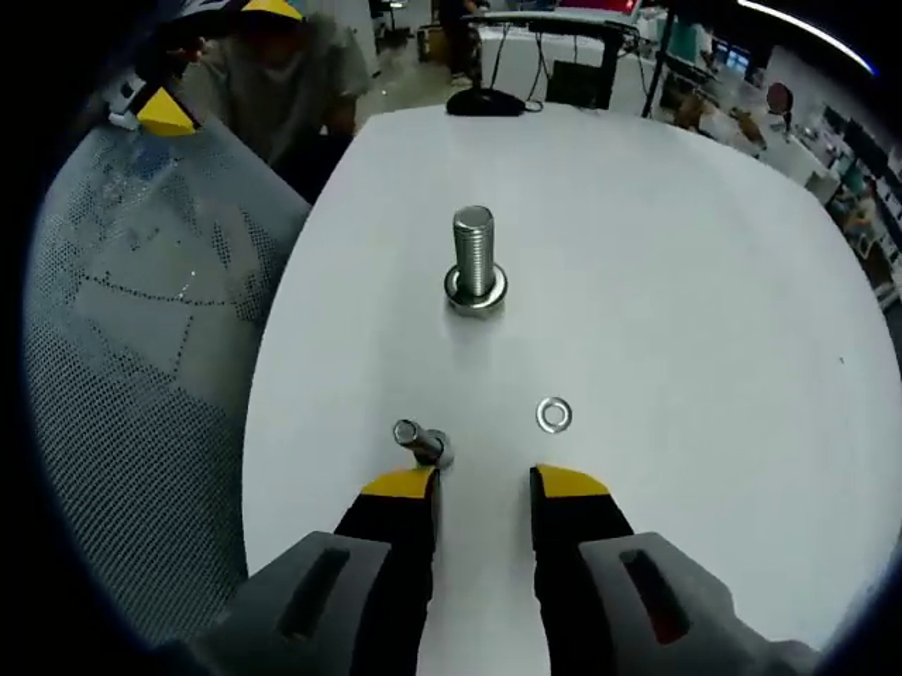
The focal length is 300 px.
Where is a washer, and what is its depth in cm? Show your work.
Pixel: (554, 414)
Opposite edges: (553, 397), (553, 433)
Size in pixels = 433 - 397 = 36 px
True size ≈ 2.0 cm
Distance from the camera = focal length × true size / size in pixels = 300 × 2.0 / 36 = 16.7 cm
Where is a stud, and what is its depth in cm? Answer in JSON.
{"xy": [475, 262], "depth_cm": 15.3}
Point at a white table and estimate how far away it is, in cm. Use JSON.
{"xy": [705, 282], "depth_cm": 20.2}
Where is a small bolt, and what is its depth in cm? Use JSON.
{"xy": [419, 441], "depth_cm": 9.6}
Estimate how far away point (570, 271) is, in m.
0.207
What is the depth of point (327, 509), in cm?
13.6
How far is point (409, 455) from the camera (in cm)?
15.2
